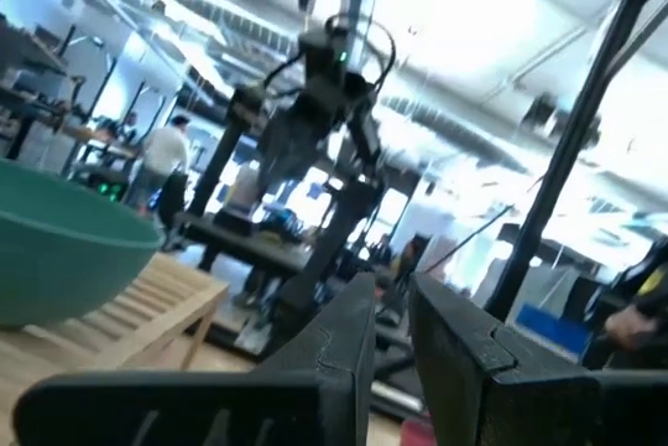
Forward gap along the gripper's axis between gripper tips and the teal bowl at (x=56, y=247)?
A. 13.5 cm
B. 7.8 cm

B

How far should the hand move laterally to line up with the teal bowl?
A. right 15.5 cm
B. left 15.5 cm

B

